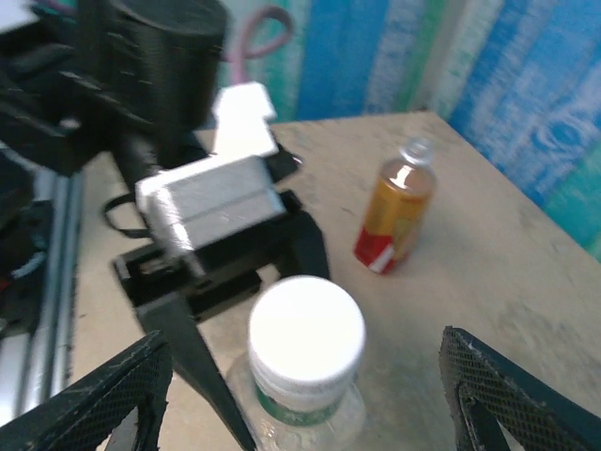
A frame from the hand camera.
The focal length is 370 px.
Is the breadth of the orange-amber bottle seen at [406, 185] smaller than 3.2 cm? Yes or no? No.
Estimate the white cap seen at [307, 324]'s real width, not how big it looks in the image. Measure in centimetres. About 3.6 cm.
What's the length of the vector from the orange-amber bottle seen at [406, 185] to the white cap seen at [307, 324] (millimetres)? About 303 mm.
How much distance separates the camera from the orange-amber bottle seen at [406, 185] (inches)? About 15.4 in.
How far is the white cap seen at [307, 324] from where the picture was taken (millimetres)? About 119 mm.
